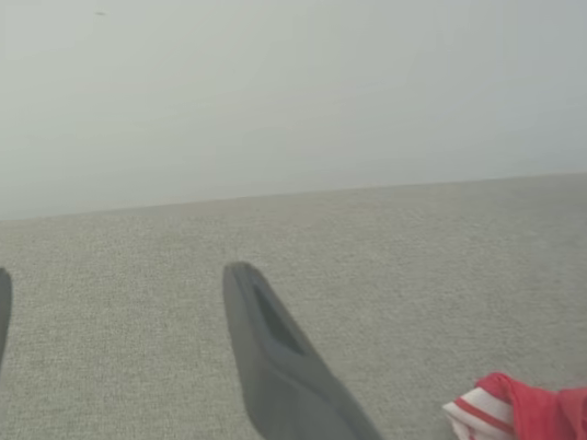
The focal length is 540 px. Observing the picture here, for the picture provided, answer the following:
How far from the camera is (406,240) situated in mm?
427

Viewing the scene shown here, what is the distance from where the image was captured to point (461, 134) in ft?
2.403

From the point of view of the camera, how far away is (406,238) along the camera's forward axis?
0.430 meters

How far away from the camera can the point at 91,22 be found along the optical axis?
22.01 inches

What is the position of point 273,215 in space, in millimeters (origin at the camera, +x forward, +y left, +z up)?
(464, 17, 4)

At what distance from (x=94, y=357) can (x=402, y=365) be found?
0.165 m

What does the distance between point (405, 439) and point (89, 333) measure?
0.176 m

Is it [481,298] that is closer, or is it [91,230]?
[481,298]

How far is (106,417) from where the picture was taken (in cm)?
24.7

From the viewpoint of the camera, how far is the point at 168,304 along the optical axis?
0.333m

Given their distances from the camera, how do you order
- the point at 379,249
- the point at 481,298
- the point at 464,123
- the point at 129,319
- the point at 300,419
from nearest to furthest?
1. the point at 300,419
2. the point at 129,319
3. the point at 481,298
4. the point at 379,249
5. the point at 464,123

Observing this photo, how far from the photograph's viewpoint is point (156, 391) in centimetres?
26.6

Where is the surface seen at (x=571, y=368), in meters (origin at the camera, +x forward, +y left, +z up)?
(0.309, -0.136, -0.075)

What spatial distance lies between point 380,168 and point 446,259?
336 millimetres

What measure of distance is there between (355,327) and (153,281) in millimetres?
133

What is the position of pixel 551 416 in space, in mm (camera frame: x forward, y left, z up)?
(225, -94, -74)

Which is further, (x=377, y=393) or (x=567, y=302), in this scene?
(x=567, y=302)

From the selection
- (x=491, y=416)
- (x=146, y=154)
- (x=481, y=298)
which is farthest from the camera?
(x=146, y=154)

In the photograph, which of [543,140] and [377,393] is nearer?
[377,393]

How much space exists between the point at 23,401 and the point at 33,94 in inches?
17.10

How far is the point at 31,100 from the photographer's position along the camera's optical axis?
57.6 centimetres

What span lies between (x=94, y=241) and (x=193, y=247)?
0.083 meters

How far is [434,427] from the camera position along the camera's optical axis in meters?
0.266
